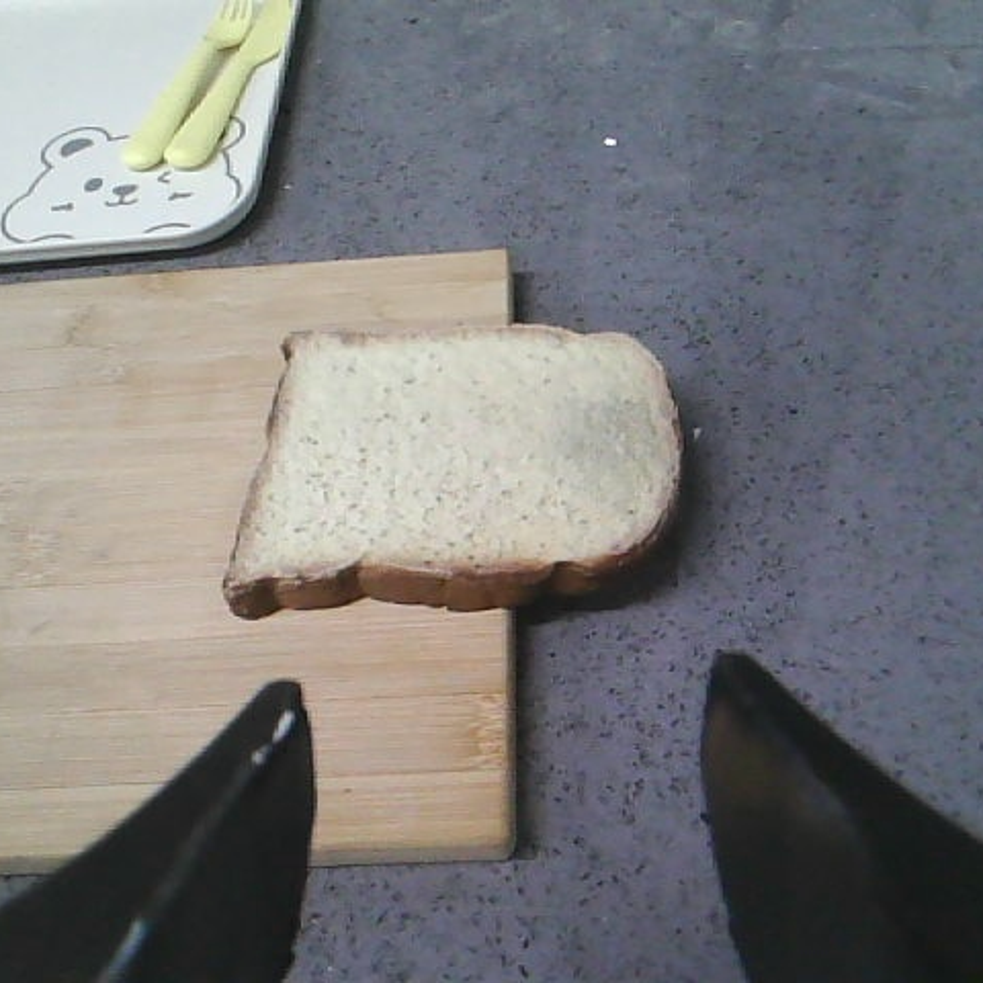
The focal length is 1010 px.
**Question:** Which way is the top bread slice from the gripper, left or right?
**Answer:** Left.

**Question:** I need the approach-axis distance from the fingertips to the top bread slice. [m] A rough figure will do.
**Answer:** 0.20 m.

